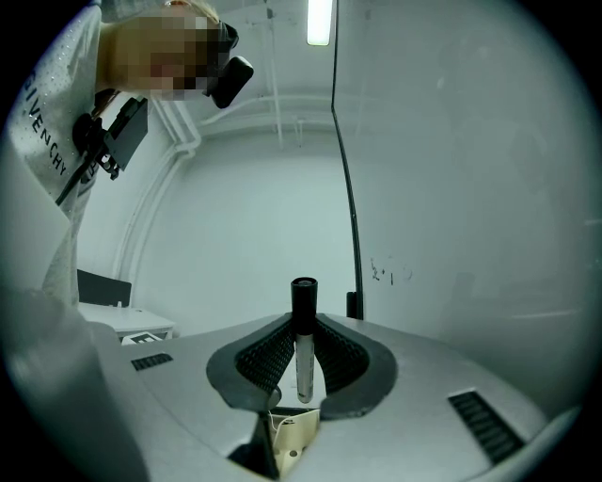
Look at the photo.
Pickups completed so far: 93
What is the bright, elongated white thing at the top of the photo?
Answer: It is a ceiling light.
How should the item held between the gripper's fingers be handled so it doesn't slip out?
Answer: Keep a steady, gentle grip on it and move it slowly.
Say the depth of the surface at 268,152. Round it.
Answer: 2.0 m
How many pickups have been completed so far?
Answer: 93 pickups
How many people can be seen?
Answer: One person.
